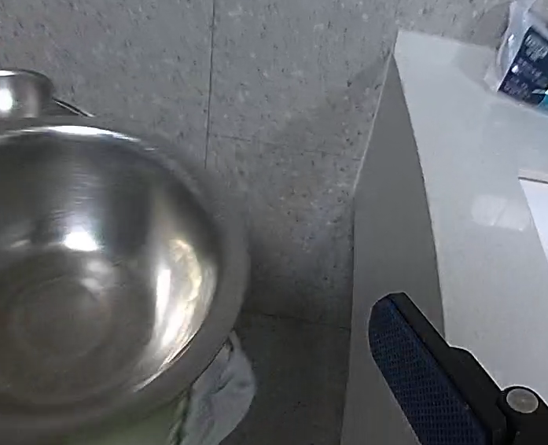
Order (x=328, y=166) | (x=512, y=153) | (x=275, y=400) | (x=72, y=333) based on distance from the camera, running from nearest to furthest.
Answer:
1. (x=72, y=333)
2. (x=512, y=153)
3. (x=328, y=166)
4. (x=275, y=400)

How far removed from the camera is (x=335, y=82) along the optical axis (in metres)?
0.88

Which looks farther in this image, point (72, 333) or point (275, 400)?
point (275, 400)

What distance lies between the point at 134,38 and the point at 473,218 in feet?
2.27

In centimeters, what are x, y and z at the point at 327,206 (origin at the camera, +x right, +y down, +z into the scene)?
(12.1, -3.5, 109.9)

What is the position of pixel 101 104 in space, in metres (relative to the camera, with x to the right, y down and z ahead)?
(-0.365, -0.251, 0.965)

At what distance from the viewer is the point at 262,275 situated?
1288 mm

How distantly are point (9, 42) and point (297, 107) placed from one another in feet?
2.06

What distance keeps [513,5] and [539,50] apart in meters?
0.09

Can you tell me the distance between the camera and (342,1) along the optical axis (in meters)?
0.77

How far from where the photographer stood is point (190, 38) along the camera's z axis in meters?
0.84

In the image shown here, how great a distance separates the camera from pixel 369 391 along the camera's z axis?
642 mm

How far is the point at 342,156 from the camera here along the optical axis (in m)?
1.00

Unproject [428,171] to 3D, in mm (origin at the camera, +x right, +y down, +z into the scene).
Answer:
(181, -53, 544)

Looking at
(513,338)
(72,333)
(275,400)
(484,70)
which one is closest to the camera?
(72,333)

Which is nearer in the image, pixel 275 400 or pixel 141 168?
pixel 141 168

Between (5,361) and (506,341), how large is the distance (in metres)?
0.39

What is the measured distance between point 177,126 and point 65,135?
741mm

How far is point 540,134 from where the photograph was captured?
0.64 meters

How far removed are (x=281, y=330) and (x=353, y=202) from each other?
446 mm

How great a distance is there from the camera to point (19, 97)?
0.37 m

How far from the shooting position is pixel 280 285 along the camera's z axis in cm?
131.2
